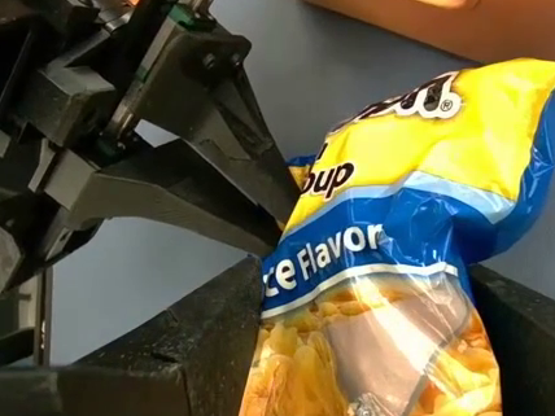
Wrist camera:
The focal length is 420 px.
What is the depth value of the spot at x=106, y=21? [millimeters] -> 138
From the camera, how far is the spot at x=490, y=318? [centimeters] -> 8.2
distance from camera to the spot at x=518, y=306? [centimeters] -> 7.4
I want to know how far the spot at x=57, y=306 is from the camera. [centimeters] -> 28.4
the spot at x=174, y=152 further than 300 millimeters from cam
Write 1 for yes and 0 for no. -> 0
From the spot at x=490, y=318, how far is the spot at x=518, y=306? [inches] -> 0.3
